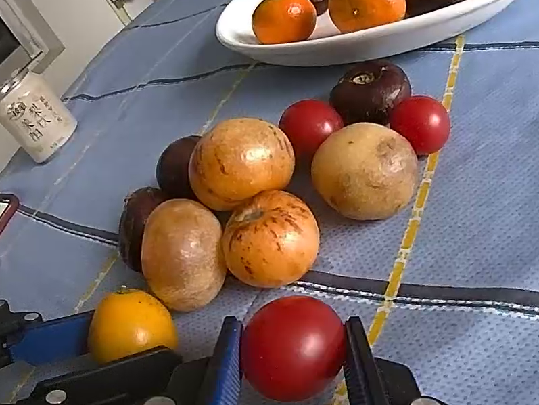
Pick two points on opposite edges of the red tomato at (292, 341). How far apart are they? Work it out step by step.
Actual span ~ 3.0 cm
Edges: (292, 295), (292, 400)
Apparent span = 400 - 295 = 105 px
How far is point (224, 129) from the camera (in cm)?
16.1
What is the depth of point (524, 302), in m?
0.122
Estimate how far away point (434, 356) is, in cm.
12.3
